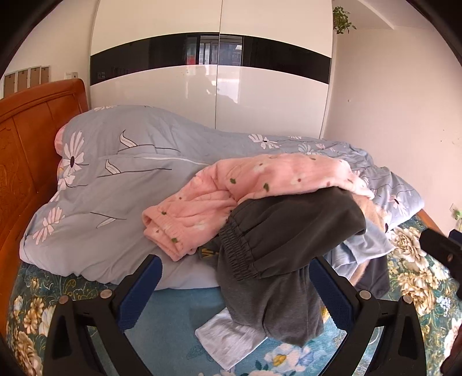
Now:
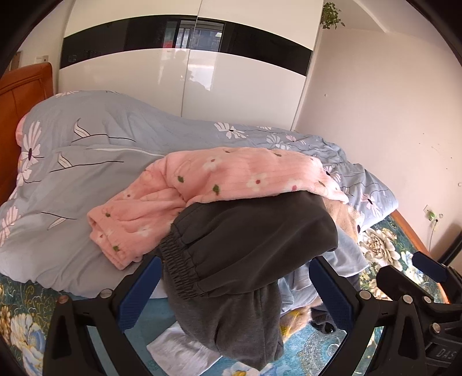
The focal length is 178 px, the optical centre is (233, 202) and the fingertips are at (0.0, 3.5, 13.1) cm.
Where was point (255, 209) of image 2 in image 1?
[298, 202]
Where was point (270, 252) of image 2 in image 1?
[312, 234]
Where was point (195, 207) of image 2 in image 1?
[249, 202]
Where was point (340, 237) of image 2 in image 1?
[368, 225]
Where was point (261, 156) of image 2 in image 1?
[299, 160]
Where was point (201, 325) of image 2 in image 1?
[251, 306]
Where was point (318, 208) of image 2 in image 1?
[348, 199]
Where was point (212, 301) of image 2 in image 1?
[263, 282]
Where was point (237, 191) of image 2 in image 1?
[283, 187]
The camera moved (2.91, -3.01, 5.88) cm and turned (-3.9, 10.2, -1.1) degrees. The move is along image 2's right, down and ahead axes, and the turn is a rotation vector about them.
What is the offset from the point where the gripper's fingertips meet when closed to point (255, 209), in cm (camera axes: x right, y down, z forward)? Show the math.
Match in image 1: (298, 202)
Lens distortion: small
Corrected for the turn = (298, 202) rotated by (3.9, -10.2, 1.1) degrees = (264, 191)
Parallax in y = 191 - 209 = -18 px
Pixels from centre = 191 - 202 = -11 px
Depth = (focal length * move down - pixels from centre * move ahead) / parallax = (178 * (-3.01) - (-11) * 5.88) / (-18) = (-535.78 - (-64.68)) / (-18) = -471.1 / (-18) = 26.2 cm
Right of the camera = (x - centre x) * depth / focal length = (255 - 233) * 26.2 / 178 = 3.2 cm
Down from the camera = (y - centre y) * depth / focal length = (209 - 202) * 26.2 / 178 = 1.0 cm
Offset = (right, down, depth) - fingertips = (3.2, 1.0, 26.2) - (0.0, 3.5, 13.1) = (3.2, -2.5, 13.1) cm
If I closed now, would that point be between the fingertips? no
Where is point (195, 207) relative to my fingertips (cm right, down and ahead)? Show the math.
Match in image 1: (249, 202)
Lens distortion: small
Corrected for the turn = (249, 202) rotated by (3.9, -10.2, 1.1) degrees = (217, 190)
Parallax in x = 217 - 195 = 22 px
Pixels from centre = 217 - 233 = -16 px
Depth = (focal length * move right - pixels from centre * move ahead) / parallax = (178 * 2.91 - (-16) * 5.88) / 22 = (517.98 - (-94.08)) / 22 = 612.06 / 22 = 27.8 cm
Right of the camera = (x - centre x) * depth / focal length = (195 - 233) * 27.8 / 178 = -5.9 cm
Down from the camera = (y - centre y) * depth / focal length = (207 - 202) * 27.8 / 178 = 0.8 cm
Offset = (right, down, depth) - fingertips = (-5.9, 0.8, 27.8) - (0.0, 3.5, 13.1) = (-5.9, -2.7, 14.7) cm
If I closed now, would that point be between the fingertips? no
